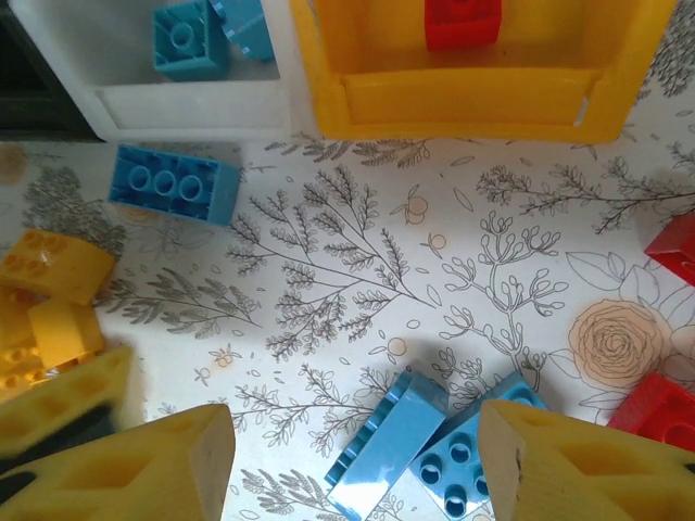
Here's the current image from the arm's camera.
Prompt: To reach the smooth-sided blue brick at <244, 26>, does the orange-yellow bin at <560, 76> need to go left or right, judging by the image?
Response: left

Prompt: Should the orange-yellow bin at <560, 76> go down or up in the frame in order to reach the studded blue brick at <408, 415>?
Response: down

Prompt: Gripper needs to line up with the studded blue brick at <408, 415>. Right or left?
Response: right

